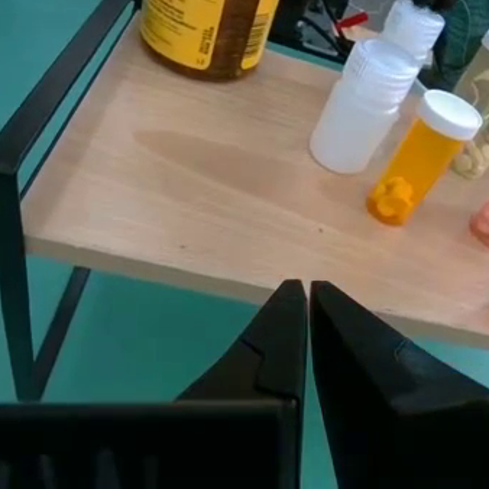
Between the small white bottle near column 359, row 115 and the orange bottle near column 446, row 125, what's the distance, in centimeters? Answer in a sentence. The orange bottle near column 446, row 125 lies at a distance from the small white bottle near column 359, row 115 of about 4.6 cm.
is the orange bottle near column 446, row 125 thinner than 4 cm across
(Y/N) Y.
The small white bottle near column 359, row 115 less wide than 7 cm? (Y/N) Y.
Figure out the length of the small white bottle near column 359, row 115. (Unit: centimeters) Answer in a sentence. Measured along its longest side, the small white bottle near column 359, row 115 is about 6.5 cm.
